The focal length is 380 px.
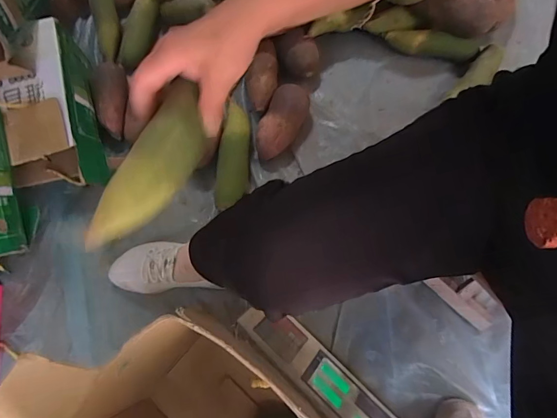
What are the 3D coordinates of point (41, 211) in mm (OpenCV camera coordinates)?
(-464, 4, 751)

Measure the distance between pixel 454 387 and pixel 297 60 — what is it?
2.186 ft

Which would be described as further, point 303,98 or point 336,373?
point 303,98

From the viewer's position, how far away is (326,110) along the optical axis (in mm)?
808

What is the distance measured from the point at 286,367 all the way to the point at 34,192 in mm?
603

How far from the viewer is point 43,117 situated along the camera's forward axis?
666mm

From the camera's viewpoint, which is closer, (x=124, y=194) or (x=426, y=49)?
(x=124, y=194)

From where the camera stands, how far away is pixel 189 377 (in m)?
0.552

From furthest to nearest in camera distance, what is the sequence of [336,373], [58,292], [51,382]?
[58,292] → [336,373] → [51,382]

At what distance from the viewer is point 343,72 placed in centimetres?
82.6

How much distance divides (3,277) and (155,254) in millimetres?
301

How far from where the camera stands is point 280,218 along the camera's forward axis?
1.056 ft

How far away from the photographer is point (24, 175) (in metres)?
0.770

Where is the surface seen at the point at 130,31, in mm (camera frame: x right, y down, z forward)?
(-329, -397, 849)

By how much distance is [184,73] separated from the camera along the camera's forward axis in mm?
333

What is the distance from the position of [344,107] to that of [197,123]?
0.526m

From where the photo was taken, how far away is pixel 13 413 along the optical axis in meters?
0.284

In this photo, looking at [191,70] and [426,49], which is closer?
[191,70]

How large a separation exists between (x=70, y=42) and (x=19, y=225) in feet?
1.194

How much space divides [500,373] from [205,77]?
68.6 centimetres

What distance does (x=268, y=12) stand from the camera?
12.88 inches

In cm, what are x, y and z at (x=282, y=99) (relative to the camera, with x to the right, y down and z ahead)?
(0.8, -21.6, 74.4)

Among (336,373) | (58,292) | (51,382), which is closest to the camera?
(51,382)
